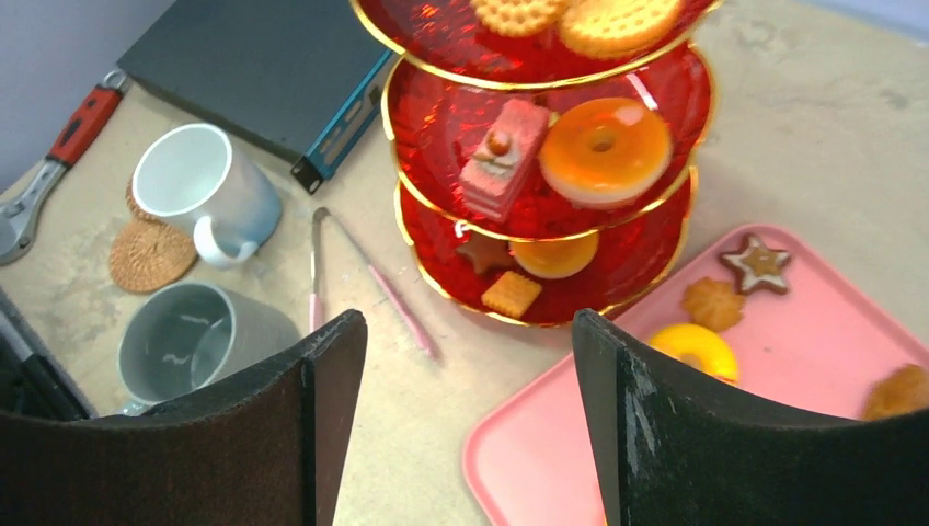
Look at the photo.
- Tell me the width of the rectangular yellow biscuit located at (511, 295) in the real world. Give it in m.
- 0.034 meters wide.
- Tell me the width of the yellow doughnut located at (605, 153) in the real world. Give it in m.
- 0.067 meters wide.
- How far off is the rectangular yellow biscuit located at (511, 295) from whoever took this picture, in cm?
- Close to 36.2 centimeters.
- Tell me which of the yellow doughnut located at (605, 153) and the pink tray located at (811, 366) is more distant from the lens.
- The pink tray sits farther back.
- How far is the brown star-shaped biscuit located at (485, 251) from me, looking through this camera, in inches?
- The depth is 15.5 inches.
